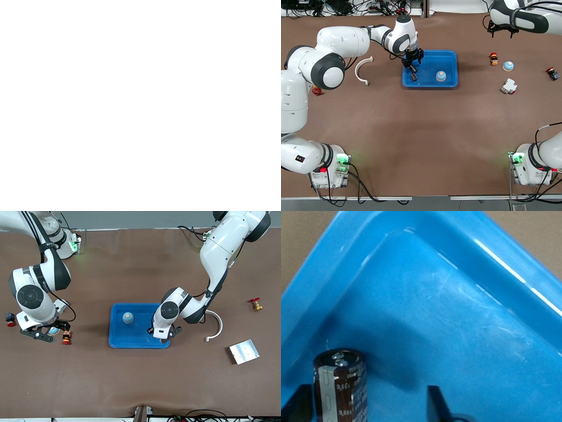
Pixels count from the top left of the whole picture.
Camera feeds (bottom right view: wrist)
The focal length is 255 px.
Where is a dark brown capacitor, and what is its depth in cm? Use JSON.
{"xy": [342, 403], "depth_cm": 12.8}
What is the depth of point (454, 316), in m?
0.15
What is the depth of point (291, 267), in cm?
14.8
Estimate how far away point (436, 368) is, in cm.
16.4
